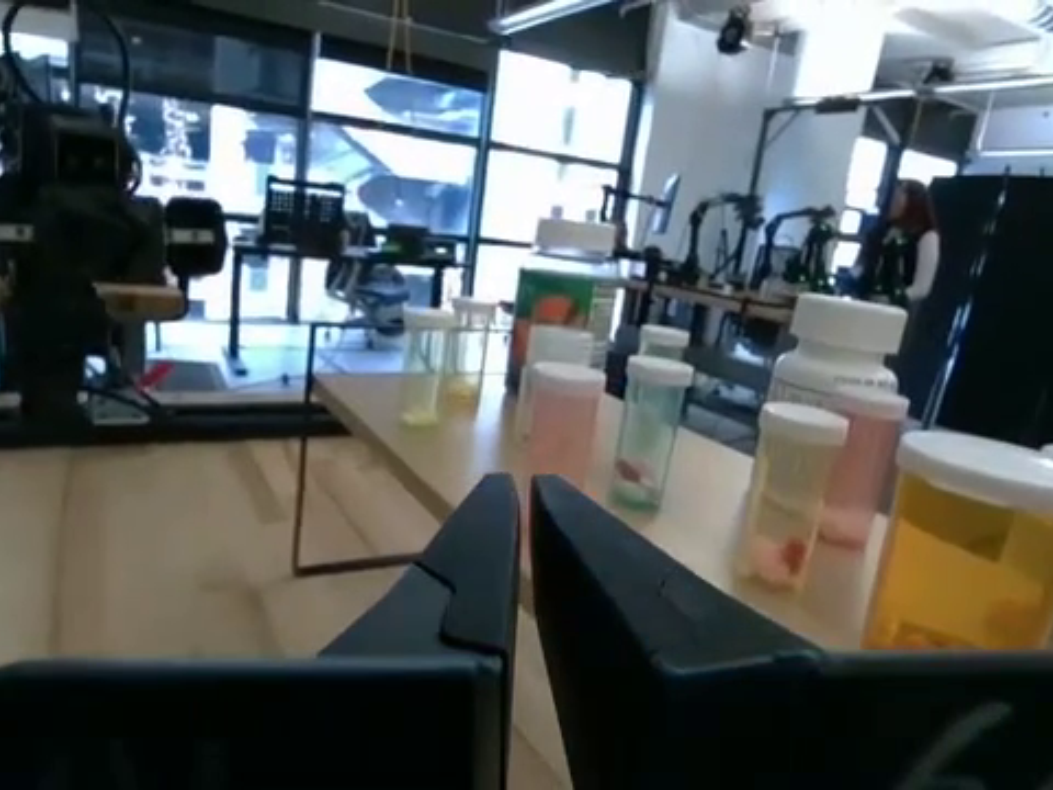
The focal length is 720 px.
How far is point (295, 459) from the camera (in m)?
0.713
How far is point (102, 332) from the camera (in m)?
0.662
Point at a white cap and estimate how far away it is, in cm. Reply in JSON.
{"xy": [988, 470], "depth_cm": 16.6}
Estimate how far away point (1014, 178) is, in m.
4.219
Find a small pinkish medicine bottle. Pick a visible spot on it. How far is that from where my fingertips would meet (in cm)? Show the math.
Where the fingertips would meet: at (538, 513), depth ≈ 10.9 cm
Small pinkish medicine bottle: at (872, 407), depth ≈ 27.1 cm
Forward = object depth - fingertip depth = 27.1 - 10.9 = 16.2 cm
Right of the fingertips ≈ 14.3 cm
Down from the fingertips ≈ -1.3 cm
Total distance = √(forward² + right² + down²) = √(16.2² + 14.3² + (-1.3)²) = 21.6 cm
